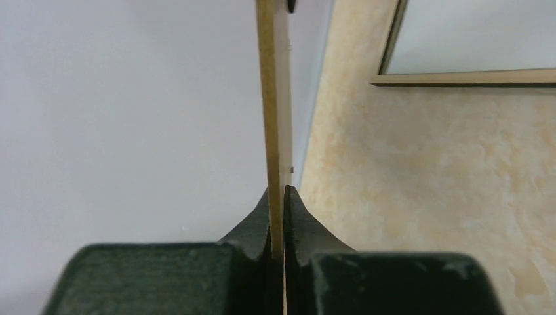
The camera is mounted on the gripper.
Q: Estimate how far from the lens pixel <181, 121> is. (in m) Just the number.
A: 0.583
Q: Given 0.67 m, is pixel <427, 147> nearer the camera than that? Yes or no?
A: yes
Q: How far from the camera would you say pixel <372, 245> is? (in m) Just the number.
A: 0.480
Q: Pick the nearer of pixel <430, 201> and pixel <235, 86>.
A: pixel <430, 201>
